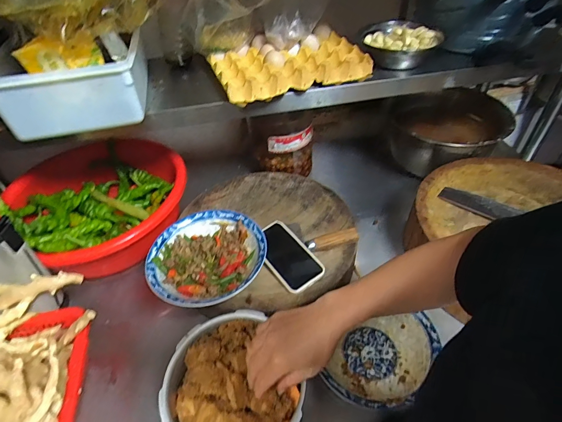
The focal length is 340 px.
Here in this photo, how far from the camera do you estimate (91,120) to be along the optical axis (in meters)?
0.594

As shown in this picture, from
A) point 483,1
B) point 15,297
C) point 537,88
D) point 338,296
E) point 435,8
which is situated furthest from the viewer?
point 537,88

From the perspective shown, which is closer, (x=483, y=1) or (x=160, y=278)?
(x=160, y=278)

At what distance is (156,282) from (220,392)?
8.39 inches

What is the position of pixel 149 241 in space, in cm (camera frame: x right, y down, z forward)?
(-28.6, 6.5, 74.4)

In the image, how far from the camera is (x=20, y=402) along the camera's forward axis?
1.381 ft

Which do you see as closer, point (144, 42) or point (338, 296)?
point (338, 296)

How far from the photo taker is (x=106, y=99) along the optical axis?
572mm

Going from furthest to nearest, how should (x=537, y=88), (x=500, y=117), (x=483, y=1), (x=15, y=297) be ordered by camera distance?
(x=537, y=88) > (x=500, y=117) > (x=483, y=1) > (x=15, y=297)

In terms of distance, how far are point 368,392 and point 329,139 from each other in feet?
2.748

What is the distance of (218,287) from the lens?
23.52 inches

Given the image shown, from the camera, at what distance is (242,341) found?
515 mm

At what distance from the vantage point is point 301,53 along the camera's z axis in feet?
2.380

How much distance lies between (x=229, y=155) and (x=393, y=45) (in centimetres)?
56.8

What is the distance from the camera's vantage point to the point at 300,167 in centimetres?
92.8

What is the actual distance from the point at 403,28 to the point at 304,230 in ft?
1.583

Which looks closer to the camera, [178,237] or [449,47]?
[178,237]

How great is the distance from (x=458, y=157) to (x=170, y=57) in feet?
2.353

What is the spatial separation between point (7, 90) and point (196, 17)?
1.093ft

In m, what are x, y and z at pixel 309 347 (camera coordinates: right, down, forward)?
(0.033, 0.159, 0.397)

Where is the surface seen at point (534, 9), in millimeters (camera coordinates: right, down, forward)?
(472, -374, 637)

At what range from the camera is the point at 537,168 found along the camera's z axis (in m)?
0.775

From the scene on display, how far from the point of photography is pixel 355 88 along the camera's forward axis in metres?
0.693
